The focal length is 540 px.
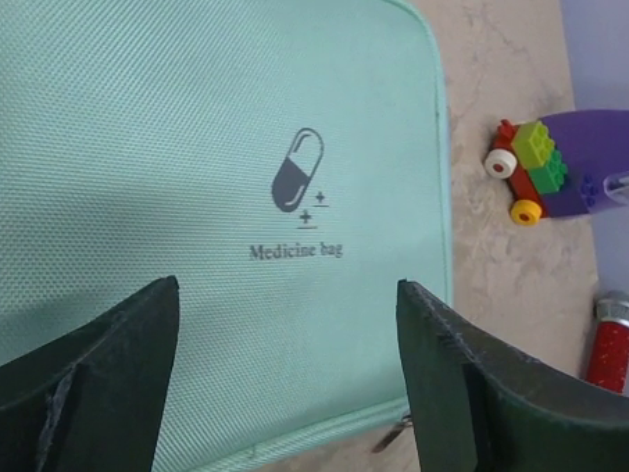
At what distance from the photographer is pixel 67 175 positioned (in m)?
0.180

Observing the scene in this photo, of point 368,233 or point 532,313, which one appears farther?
point 532,313

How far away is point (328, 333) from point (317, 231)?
0.048 meters

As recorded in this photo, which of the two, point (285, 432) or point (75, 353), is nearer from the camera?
point (75, 353)

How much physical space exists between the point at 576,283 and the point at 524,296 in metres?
0.129

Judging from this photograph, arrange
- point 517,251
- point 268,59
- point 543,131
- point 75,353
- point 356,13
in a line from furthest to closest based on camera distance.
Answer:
point 517,251, point 543,131, point 356,13, point 268,59, point 75,353

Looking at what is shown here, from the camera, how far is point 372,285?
0.273 meters

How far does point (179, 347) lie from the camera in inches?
8.24

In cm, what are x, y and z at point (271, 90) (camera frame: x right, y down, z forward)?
(-1.9, -6.3, 23.3)

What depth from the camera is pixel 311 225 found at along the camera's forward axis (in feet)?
0.811

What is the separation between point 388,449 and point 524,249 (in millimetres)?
263

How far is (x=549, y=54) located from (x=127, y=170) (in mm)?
583

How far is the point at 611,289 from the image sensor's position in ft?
2.228

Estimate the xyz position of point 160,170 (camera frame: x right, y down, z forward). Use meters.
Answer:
(-0.058, -0.025, 0.203)

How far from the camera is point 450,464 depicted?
9.7 cm

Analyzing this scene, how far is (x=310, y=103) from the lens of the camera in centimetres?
24.7

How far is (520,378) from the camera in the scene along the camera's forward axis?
0.083 meters

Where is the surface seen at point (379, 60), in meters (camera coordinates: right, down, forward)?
(0.035, -0.093, 0.281)

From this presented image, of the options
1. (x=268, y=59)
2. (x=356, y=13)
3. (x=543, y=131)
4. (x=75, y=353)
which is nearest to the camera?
(x=75, y=353)

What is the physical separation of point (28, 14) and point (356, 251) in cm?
16.8

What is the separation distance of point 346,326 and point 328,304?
1.6 cm

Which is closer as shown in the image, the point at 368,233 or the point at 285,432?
the point at 285,432

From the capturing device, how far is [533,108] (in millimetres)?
590
